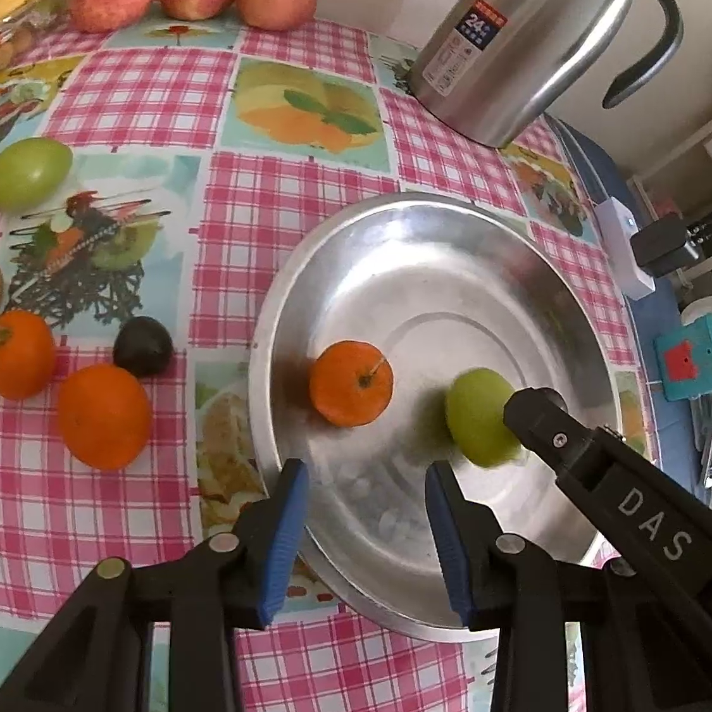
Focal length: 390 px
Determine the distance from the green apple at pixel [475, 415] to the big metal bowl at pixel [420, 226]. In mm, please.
approx. 109 millimeters
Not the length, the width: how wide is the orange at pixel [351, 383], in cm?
approx. 4 centimeters
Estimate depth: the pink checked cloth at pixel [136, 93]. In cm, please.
approx. 18 centimeters
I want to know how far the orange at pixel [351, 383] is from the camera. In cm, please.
approx. 16 centimeters
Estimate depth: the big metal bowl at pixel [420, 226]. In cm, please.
approx. 21 centimeters
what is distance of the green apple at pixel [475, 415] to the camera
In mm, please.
approx. 180 millimeters
